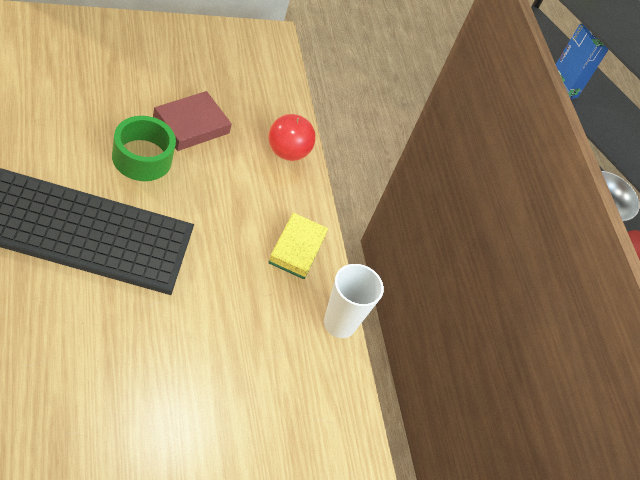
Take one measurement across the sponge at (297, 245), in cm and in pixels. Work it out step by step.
Physical span ≈ 6.2 cm
Opposite edges: (280, 237), (316, 254)
Span in pixels = √((316 − 280)² + (254 − 237)²) = 40 px
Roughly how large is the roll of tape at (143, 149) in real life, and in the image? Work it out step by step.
Physical span ≈ 10.6 cm
Opposite edges: (139, 180), (148, 116)
Span in pixels = √((148 − 139)² + (180 − 116)²) = 65 px
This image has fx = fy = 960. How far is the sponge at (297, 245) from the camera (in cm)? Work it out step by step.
Depth = focal length × physical span / span in pixels = 960 × 6.2 / 40 = 148.8 cm
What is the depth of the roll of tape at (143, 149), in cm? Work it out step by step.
Depth = focal length × physical span / span in pixels = 960 × 10.6 / 65 = 156.6 cm
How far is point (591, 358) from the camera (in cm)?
147.6
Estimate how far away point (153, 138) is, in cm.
154.8
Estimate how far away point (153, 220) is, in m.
1.445
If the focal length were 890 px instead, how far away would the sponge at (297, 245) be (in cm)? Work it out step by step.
Depth = focal length × physical span / span in pixels = 890 × 6.2 / 40 = 137.9 cm
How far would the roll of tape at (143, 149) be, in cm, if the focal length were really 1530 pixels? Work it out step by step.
Depth = focal length × physical span / span in pixels = 1530 × 10.6 / 65 = 249.5 cm
